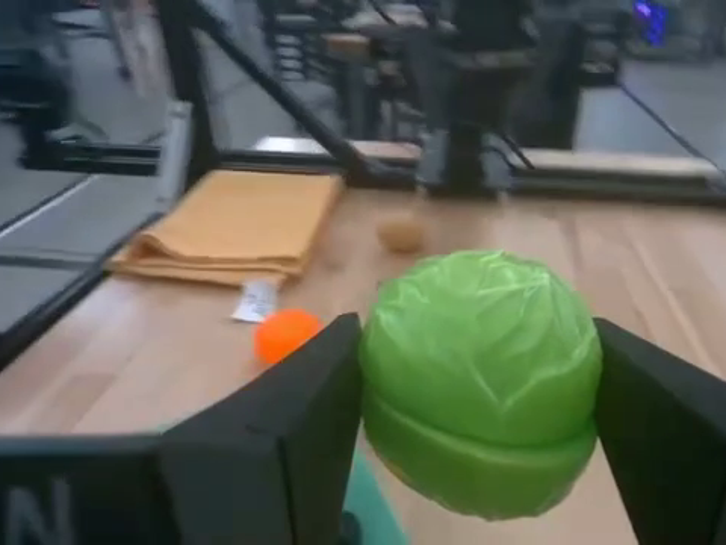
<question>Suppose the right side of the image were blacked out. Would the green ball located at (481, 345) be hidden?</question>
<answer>yes</answer>
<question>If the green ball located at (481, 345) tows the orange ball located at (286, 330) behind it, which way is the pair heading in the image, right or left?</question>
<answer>right</answer>
